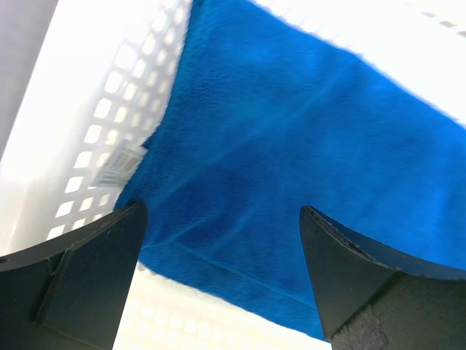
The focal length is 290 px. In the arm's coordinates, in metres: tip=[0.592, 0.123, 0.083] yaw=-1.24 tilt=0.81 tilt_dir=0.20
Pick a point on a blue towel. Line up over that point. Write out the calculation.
Blue towel: at (280, 123)
Going straight down, the gripper lands at: (219, 204)
Gap right in the image ≈ 0.034 m
Gap up in the image ≈ 0.047 m
Image right, in the arm's axes = (cos(yaw), sin(yaw)) = (cos(-1.24), sin(-1.24)) = (0.325, -0.946)
Image up, in the arm's axes = (-sin(yaw), cos(yaw)) = (0.946, 0.325)
Move = gap right × image right + gap up × image up = 0.034 × (0.325, -0.946) + 0.047 × (0.946, 0.325) = (0.056, -0.017) m
New position = tip + move = (0.592, 0.123) + (0.056, -0.017) = (0.648, 0.106) m
Distance to move = √(0.056² + (-0.017)²) = 0.059 m
Lined up already (within 0.02 m)? 0.059 ≥ 0.02, so no
